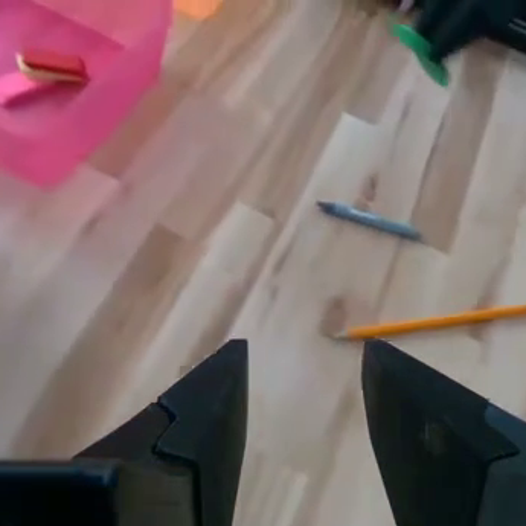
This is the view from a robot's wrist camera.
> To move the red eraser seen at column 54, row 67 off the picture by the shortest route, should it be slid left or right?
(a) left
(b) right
a
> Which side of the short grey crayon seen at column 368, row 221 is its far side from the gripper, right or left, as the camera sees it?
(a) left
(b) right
b
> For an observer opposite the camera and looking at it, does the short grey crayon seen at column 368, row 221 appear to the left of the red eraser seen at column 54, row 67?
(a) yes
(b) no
a
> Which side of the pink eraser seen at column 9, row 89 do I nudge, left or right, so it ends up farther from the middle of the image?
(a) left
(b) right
b
